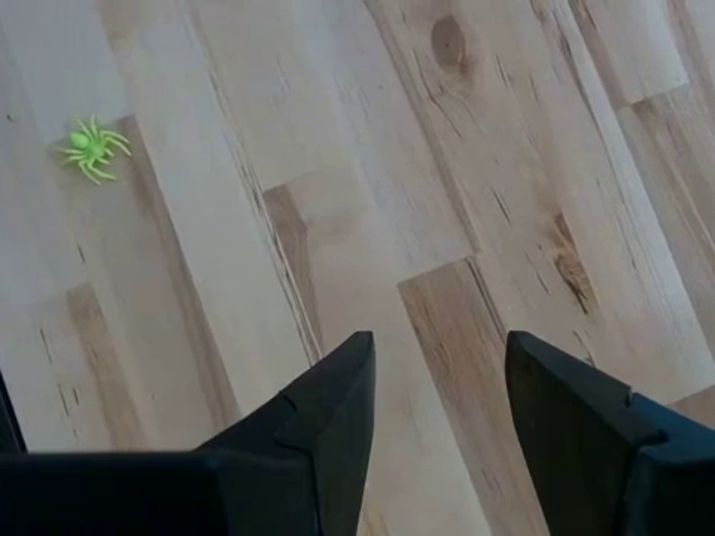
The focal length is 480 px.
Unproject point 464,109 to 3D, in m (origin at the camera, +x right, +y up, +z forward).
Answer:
(0.053, 0.078, 0.233)

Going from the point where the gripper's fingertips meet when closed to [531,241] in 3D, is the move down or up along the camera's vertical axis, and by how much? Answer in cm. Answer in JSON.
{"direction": "up", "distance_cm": 3.1}

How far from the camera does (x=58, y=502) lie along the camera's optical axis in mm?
37

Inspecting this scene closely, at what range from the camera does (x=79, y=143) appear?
0.241 meters

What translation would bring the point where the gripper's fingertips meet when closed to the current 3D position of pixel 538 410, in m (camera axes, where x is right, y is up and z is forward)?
(0.011, -0.007, -0.024)

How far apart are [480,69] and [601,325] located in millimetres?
139

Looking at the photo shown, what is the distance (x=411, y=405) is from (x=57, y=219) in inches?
7.42

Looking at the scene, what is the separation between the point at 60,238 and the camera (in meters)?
0.239

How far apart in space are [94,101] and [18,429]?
15.6cm

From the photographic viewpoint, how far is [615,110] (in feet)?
0.751

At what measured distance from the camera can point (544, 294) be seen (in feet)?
0.740

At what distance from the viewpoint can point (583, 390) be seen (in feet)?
0.235

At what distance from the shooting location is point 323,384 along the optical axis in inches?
3.04

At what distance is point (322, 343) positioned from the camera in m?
0.230

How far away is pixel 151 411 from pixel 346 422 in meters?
0.190

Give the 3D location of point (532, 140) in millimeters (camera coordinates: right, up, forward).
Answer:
(87, 63, 230)

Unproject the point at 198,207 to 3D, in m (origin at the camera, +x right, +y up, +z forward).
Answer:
(-0.074, 0.029, 0.237)

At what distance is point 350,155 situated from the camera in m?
0.234

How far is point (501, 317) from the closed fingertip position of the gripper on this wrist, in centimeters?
12.8

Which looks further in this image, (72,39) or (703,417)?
(72,39)

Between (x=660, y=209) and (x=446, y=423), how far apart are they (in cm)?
14.9

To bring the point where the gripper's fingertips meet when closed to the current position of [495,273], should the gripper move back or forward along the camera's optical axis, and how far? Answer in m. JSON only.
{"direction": "forward", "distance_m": 0.120}

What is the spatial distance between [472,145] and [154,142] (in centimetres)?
15.3
